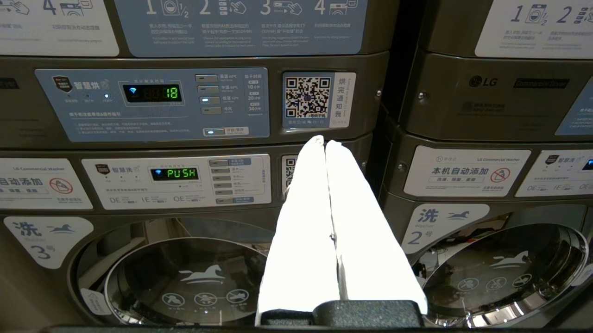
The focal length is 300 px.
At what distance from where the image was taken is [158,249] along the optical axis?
1.961 feet

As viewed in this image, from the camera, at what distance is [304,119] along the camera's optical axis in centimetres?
43.9

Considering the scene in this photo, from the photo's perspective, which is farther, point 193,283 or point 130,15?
point 193,283

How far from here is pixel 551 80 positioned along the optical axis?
1.372 feet

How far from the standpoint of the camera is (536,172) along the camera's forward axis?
521 millimetres

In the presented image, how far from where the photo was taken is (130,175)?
1.513 feet

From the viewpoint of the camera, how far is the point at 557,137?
47.7 cm

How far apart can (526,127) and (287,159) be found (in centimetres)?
37.1

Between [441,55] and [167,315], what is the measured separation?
0.790 metres

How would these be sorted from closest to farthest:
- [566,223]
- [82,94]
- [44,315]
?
[82,94] → [566,223] → [44,315]

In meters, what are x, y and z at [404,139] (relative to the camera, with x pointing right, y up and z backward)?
(0.177, 0.050, -0.502)

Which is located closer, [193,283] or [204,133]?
[204,133]

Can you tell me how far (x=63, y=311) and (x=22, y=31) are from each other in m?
0.646

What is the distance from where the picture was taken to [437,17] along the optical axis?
0.390 meters

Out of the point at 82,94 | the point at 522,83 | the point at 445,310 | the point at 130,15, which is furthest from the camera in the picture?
the point at 445,310

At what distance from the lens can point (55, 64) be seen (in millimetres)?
357

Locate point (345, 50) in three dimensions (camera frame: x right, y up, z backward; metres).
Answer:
(0.062, 0.152, -0.385)

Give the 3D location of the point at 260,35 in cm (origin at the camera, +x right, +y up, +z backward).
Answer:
(-4.3, 15.9, -35.8)

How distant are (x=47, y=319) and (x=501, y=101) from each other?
3.331 ft

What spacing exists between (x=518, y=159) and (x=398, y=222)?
230mm

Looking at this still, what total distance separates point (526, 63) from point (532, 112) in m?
0.086

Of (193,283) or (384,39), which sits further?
(193,283)

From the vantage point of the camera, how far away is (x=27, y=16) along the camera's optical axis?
32.6 cm
